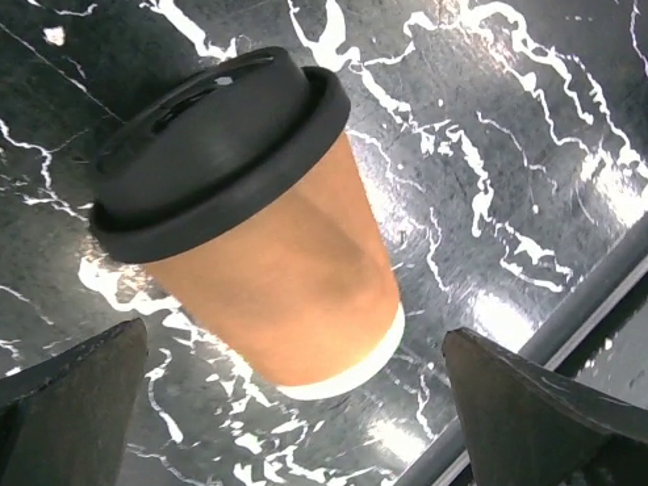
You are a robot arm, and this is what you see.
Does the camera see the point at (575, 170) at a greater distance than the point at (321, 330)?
yes

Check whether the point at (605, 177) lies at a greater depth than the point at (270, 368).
yes

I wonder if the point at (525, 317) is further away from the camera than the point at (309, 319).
yes

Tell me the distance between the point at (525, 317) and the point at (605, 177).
about 3.1 inches

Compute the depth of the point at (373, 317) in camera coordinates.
about 6.8 inches

